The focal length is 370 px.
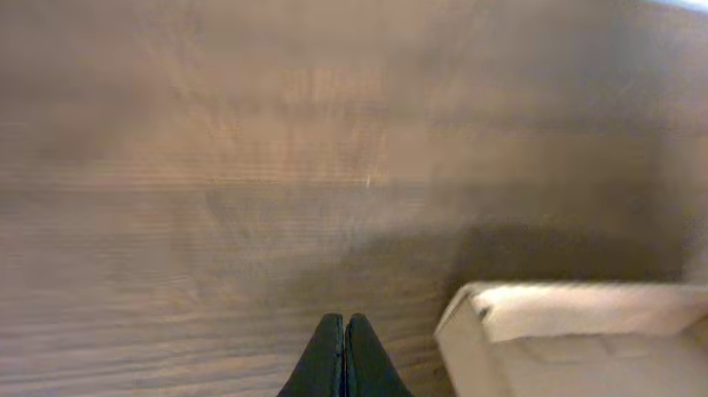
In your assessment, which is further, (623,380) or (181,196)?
(623,380)

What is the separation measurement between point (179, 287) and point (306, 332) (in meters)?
0.062

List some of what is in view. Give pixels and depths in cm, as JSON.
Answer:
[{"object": "wooden table", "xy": [214, 166], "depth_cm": 17.5}]

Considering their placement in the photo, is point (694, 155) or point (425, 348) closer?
point (425, 348)

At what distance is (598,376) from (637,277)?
95 mm

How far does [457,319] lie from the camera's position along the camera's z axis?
176mm

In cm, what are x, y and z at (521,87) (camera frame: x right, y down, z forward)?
(10.8, -7.1, 23.8)

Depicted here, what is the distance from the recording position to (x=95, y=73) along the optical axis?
0.537 feet

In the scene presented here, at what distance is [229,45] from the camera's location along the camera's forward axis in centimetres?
18.3

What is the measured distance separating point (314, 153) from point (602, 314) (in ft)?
0.593

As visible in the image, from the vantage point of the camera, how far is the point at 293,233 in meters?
0.184

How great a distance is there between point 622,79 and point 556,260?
0.147m

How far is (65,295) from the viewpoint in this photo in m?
0.152

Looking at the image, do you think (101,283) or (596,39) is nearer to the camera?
(101,283)

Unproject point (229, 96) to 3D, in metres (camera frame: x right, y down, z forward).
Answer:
(-0.061, -0.050, 0.181)

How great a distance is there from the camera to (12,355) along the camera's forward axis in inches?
5.69

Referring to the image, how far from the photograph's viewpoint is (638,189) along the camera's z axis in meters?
0.262

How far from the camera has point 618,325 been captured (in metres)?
0.217
